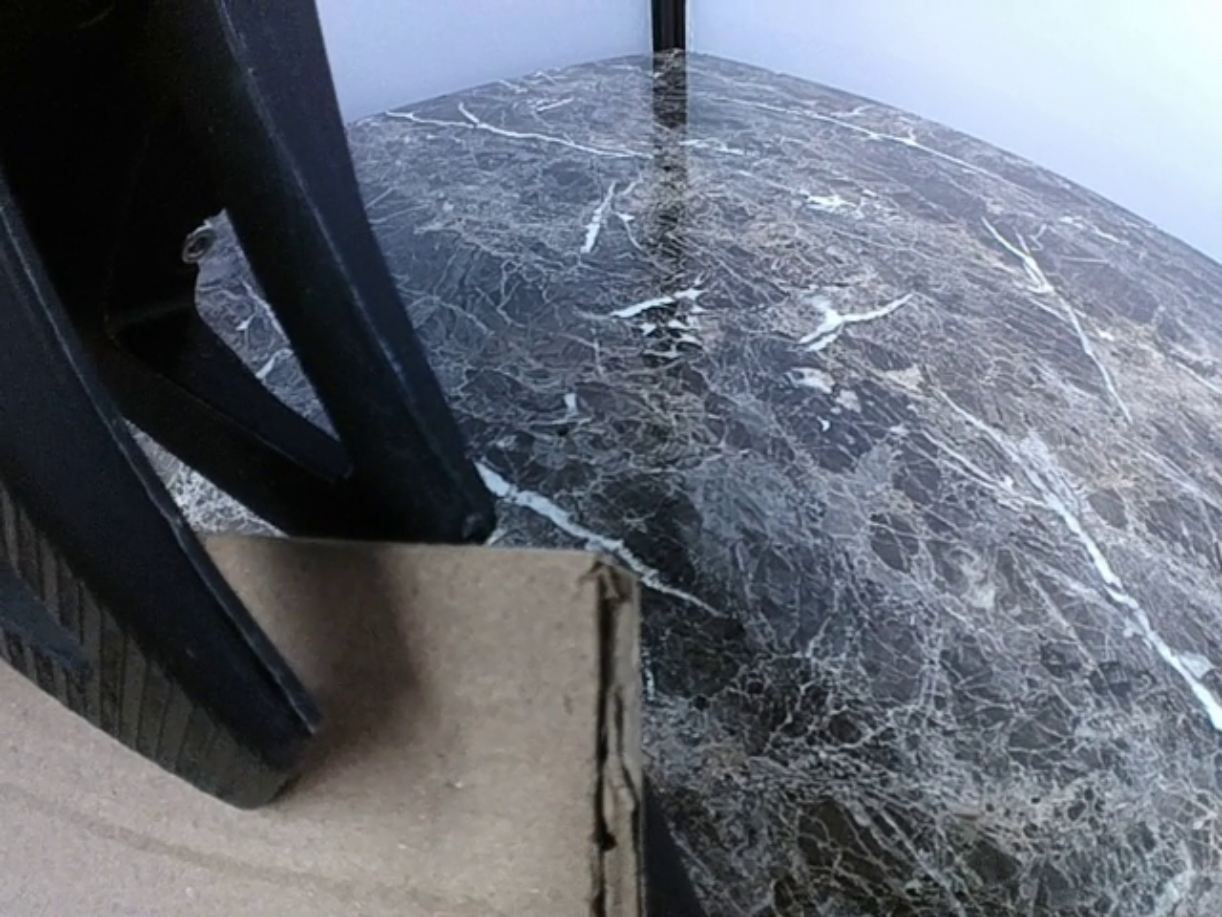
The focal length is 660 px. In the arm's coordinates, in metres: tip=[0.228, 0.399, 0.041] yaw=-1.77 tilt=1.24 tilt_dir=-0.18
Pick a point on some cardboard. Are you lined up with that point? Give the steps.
Cardboard: pixel (422, 726)
Spot straight below the gripper: (595, 793)
Offset right in the image ~ -0.011 m
Offset up in the image ~ -0.011 m (as if seen from straight overhead; perspective puts the point's pixel above the landing spot)
Image right, in the arm's axes = (cos(yaw), sin(yaw)) = (cos(-1.77), sin(-1.77)) = (-0.198, -0.980)
Image up, in the arm's axes = (-sin(yaw), cos(yaw)) = (0.980, -0.198)
Move = offset right * image right + offset up * image up = -0.011 * (-0.198, -0.980) + (-0.011) * (0.980, -0.198) = (-0.009, 0.013) m
Goal = tip + move = (0.228, 0.399) + (-0.009, 0.013) = (0.219, 0.412) m
Length of the move = sqrt((-0.009)**2 + 0.013**2) = 0.016 m
Lined up (within 0.02 m)? 0.016 < 0.02, so yes
